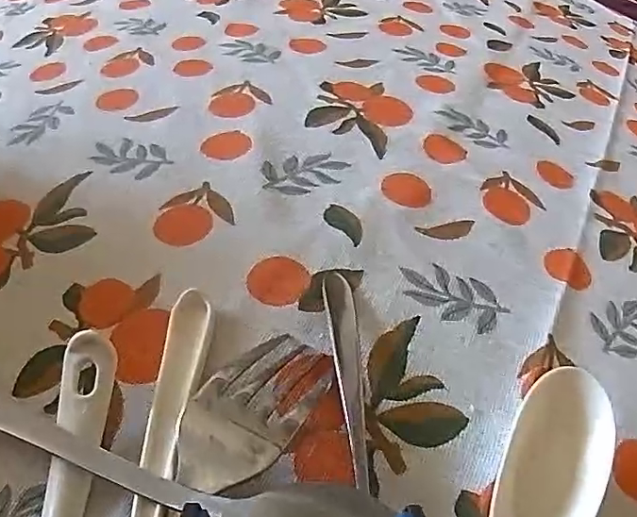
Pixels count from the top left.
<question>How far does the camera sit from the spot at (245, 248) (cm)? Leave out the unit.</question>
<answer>20.2</answer>
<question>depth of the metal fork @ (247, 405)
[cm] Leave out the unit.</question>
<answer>15.3</answer>
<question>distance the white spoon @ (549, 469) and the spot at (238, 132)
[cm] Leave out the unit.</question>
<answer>18.5</answer>
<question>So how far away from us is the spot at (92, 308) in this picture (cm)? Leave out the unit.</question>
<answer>17.9</answer>
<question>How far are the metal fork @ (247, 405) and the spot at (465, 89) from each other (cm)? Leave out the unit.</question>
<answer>22.3</answer>
